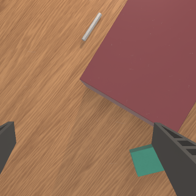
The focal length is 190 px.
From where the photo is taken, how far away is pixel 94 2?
0.357 meters

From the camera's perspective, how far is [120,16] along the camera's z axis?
27.2cm

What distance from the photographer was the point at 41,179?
33.7cm

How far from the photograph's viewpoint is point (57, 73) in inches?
13.80

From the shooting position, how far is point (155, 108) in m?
0.258

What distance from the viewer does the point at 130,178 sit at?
328 millimetres

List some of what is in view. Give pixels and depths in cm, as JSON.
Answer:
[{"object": "block", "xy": [145, 160], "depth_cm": 30.2}, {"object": "box", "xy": [166, 44], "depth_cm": 26.4}]

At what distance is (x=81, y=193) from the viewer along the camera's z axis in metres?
0.330

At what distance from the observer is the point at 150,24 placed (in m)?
0.268
